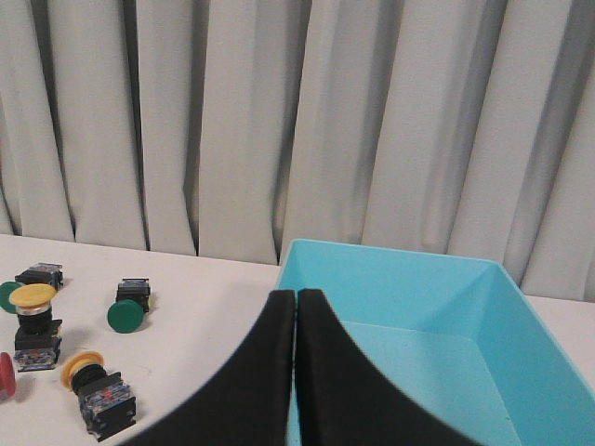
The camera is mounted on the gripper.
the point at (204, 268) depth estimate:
0.68 metres.
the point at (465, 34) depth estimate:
0.54 metres.
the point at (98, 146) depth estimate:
0.66 metres.
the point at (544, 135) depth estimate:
0.59 metres.
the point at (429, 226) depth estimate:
0.65 metres.
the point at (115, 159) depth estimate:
0.66 metres.
